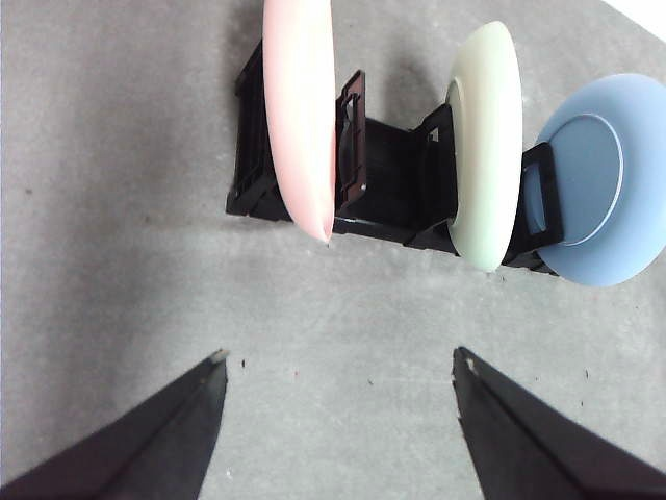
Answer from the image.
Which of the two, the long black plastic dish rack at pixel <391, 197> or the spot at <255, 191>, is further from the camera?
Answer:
The long black plastic dish rack at pixel <391, 197> is the farther one.
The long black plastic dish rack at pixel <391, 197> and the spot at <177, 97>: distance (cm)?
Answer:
It's about 20.4 cm.
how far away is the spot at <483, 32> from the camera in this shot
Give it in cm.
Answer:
Its depth is about 34.2 cm.
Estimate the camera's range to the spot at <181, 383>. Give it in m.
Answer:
About 0.103 m from the camera.
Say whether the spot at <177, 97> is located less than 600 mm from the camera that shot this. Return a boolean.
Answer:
True
